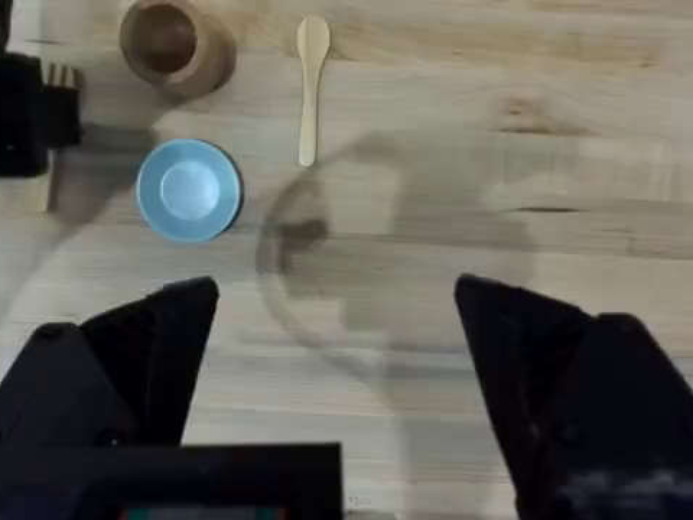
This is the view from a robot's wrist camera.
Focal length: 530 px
depth of pixel (x=472, y=208) = 41.7 centimetres.
camera depth of pixel (x=332, y=175) = 41.0 centimetres.
measured distance pixel (x=244, y=72) to pixel (x=351, y=434) = 30.1 centimetres.
point-to-point distance pixel (x=290, y=46)–pixel (x=233, y=130) = 7.7 centimetres.
depth reading for pixel (x=233, y=130) = 40.2 centimetres.
depth of pixel (x=290, y=46) = 39.5 centimetres.
lens-to-pixel (x=413, y=436) distance = 44.4 centimetres.
distance camera to pixel (x=351, y=434) = 44.1 centimetres.
